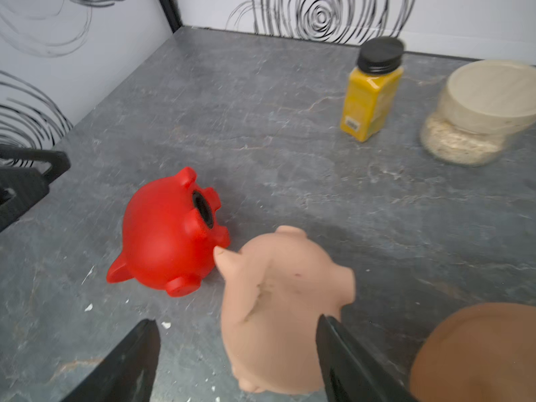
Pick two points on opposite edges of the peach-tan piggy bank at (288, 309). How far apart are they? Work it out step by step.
True size ≈ 9.0 cm
Edges: (221, 316), (345, 304)
Size in pixels = √((345 − 221)² + (316 − 304)²) = 125 px
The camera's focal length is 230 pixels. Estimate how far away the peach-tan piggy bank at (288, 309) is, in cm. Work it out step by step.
Depth = focal length × true size ÷ size in pixels = 230 × 9.0 ÷ 125 = 16.6 cm
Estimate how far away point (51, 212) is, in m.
0.398
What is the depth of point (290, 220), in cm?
28.3
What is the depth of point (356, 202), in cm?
27.3
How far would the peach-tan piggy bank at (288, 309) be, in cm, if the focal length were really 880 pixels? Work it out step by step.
Depth = focal length × true size ÷ size in pixels = 880 × 9.0 ÷ 125 = 63.4 cm
